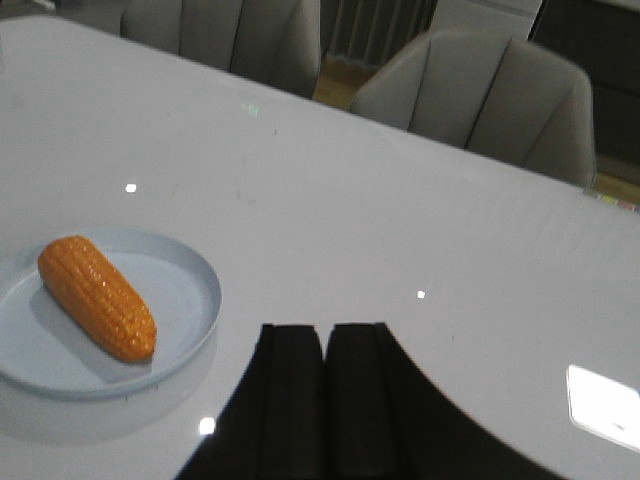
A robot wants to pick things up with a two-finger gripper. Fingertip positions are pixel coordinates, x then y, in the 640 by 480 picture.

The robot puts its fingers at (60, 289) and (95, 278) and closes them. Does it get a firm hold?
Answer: No

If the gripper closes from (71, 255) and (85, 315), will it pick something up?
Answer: No

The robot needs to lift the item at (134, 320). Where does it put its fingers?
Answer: [[42, 326], [135, 277]]

